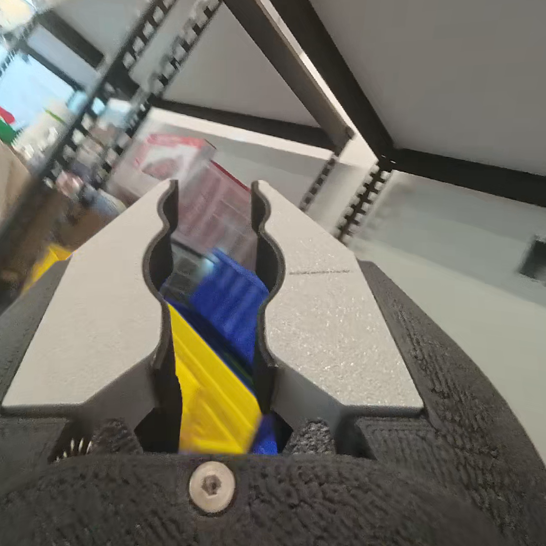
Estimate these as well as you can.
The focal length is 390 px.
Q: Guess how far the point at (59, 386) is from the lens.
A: 2.6 in
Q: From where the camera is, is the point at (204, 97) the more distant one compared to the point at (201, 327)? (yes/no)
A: yes
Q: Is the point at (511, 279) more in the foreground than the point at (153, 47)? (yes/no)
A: yes
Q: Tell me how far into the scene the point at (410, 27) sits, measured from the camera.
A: 22.2 in
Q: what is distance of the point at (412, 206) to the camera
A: 37.3 in
